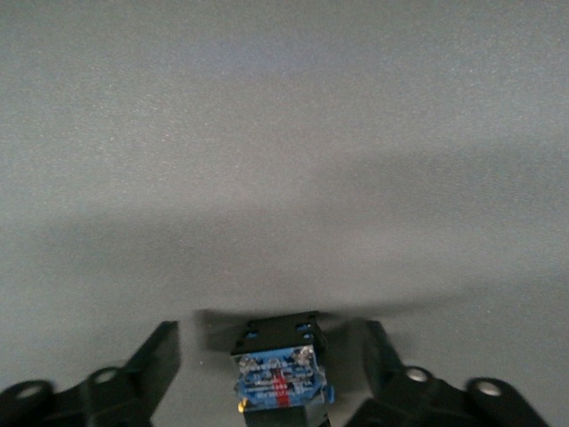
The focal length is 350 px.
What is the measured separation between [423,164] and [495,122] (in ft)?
0.101

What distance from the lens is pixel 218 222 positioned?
150 mm

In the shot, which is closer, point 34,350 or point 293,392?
point 293,392

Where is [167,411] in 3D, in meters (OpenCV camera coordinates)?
(-0.059, 0.098, 0.169)

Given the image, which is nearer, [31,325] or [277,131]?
[277,131]

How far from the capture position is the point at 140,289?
15.9cm

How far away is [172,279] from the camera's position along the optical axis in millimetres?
156

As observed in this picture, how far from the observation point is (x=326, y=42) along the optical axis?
13.3cm

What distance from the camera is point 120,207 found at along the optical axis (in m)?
0.152

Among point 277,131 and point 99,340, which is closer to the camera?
point 277,131

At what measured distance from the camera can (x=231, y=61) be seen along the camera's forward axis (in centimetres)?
13.7

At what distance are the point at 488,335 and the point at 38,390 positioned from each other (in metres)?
0.167

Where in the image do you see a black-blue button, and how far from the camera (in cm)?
[280, 374], 13.0 cm

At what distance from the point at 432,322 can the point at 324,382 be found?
0.054 metres

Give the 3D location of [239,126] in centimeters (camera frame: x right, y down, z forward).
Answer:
(-1.9, -3.6, 14.2)

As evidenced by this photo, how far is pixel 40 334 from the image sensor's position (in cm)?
16.8

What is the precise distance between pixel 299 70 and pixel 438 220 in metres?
0.083

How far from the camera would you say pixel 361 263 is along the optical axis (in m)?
0.147
